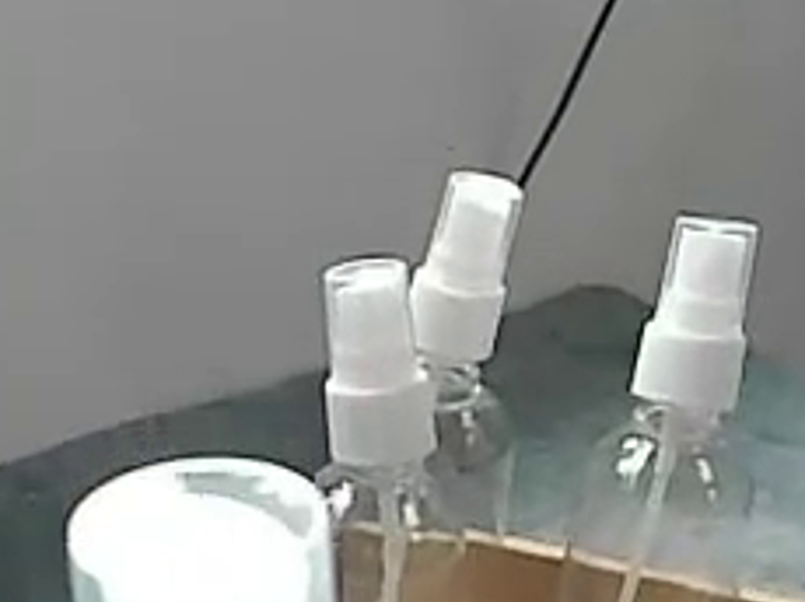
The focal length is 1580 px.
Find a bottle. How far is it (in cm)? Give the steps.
Pixel: (652, 558)
Opposite edges: (581, 491), (746, 523)
Span in pixels = √((746 - 581)² + (523 - 491)²) = 168 px
Physical span ≈ 3.9 cm
Depth = focal length × physical span / span in pixels = 1580 × 3.9 / 168 = 36.7 cm
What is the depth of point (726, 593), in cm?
38.2
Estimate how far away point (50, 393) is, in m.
0.57
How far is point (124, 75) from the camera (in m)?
0.55
